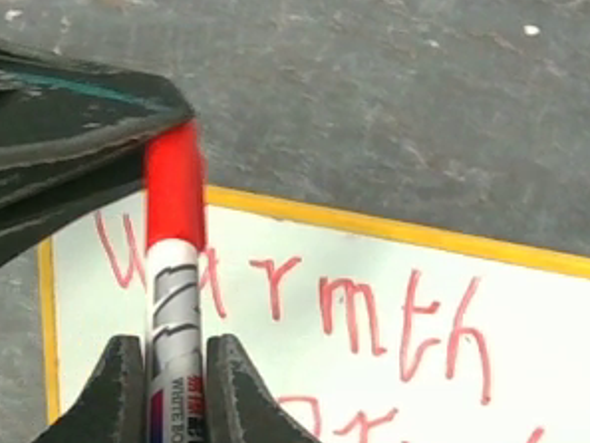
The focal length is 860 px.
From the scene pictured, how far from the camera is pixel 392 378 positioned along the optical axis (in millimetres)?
317

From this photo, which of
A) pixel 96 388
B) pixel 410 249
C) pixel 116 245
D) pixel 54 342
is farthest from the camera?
pixel 54 342

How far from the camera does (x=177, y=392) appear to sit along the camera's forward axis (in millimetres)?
110

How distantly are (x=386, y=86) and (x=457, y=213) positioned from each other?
0.288 feet

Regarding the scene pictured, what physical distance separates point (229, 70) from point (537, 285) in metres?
0.287

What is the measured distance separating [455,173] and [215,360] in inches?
14.95

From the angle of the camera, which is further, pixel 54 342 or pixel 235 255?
pixel 54 342

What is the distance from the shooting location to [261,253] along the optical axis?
30.7 cm

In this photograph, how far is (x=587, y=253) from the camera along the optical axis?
466 mm

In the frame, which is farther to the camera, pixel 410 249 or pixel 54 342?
pixel 54 342

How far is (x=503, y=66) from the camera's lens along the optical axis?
51.0 centimetres

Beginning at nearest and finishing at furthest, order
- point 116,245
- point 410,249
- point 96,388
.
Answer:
point 96,388 → point 410,249 → point 116,245

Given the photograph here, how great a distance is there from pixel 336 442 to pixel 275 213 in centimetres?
9.8

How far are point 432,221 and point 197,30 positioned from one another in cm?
18.9

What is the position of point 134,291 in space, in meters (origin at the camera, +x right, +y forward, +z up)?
(-0.063, 0.328, -0.027)

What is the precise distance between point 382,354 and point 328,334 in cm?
2.0

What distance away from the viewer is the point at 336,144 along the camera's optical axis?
1.641ft

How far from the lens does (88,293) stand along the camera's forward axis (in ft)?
1.096

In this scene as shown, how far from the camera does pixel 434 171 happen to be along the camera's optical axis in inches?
19.25

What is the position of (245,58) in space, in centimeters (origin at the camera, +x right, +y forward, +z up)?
(-3.1, 52.6, 9.9)

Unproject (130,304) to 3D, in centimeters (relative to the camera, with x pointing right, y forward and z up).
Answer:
(-6.5, 33.1, -3.3)

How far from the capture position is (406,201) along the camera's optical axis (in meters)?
0.484

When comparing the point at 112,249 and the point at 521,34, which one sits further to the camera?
the point at 521,34
